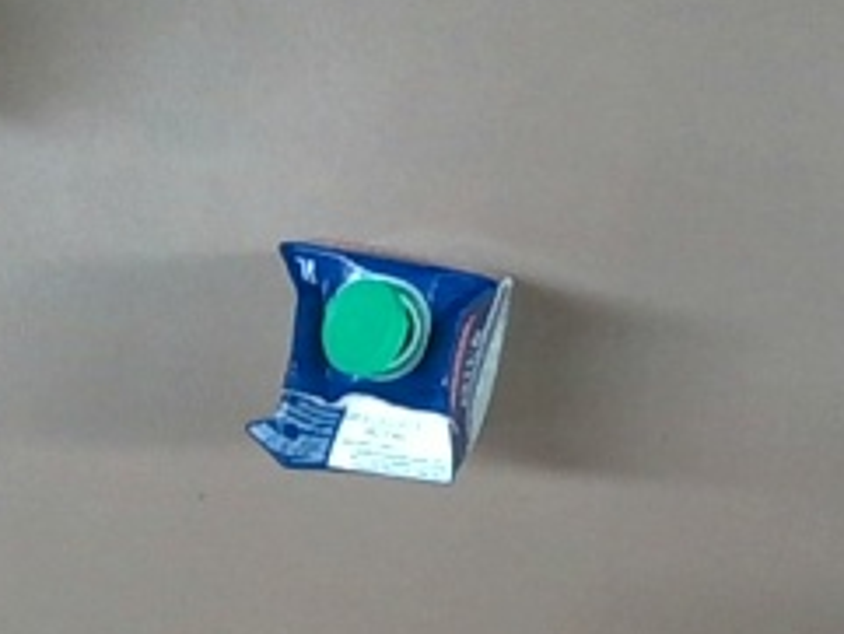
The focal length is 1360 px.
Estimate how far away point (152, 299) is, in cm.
62.7
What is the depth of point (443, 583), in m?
0.638
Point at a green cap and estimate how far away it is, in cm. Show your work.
Location: (372, 320)
Edge pixels: (325, 311), (425, 344)
Size in pixels = sqrt((425 - 325)**2 + (344 - 311)**2) = 105 px
Actual size ~ 3.3 cm
Depth = focal length * actual size / size in pixels = 1360 * 3.3 / 105 = 42.7 cm
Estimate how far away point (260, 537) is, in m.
0.639
